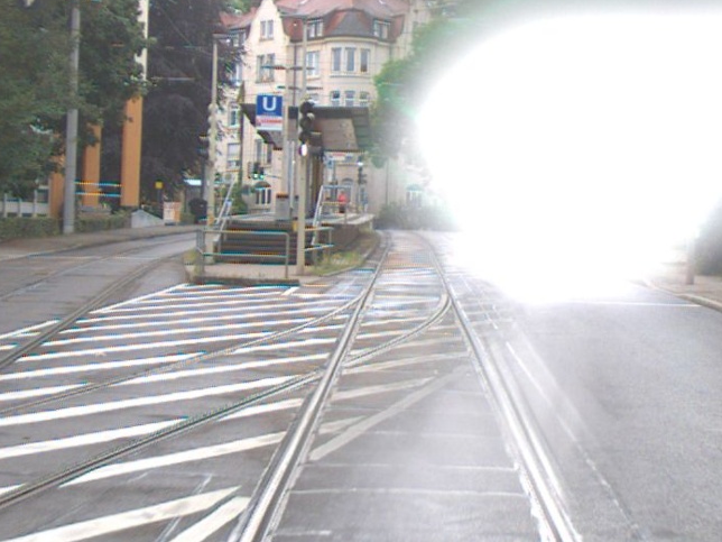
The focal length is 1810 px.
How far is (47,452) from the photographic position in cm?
1100

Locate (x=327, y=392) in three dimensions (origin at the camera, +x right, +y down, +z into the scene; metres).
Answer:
(-0.27, 0.97, 15.29)

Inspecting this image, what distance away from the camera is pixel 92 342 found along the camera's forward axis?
753 inches

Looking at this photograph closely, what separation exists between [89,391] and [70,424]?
240 centimetres

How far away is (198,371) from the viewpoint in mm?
16114

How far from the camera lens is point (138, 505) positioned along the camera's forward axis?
9169 millimetres

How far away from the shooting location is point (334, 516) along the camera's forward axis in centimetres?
898

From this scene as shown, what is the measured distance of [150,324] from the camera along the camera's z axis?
22083mm

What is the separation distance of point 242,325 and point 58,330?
234 centimetres

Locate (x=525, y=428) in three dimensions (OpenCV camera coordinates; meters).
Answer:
(1.15, 1.04, 12.69)

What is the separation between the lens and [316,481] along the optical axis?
10118 millimetres

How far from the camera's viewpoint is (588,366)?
17.9m

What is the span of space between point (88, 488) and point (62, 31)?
148 ft

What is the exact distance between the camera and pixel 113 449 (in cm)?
1118

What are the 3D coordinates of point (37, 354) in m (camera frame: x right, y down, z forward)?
(-3.16, 0.77, 17.90)

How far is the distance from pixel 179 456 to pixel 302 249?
26.5 meters
